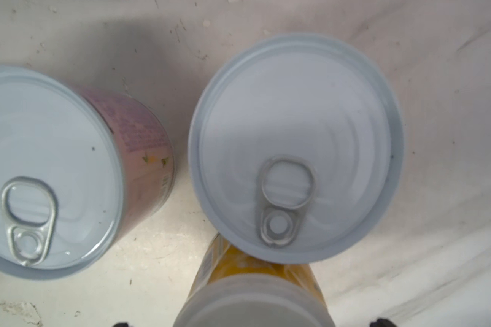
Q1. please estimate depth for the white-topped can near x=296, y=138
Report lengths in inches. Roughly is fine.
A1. 4 in

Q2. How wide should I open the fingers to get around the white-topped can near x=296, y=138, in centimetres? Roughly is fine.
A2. 8 cm

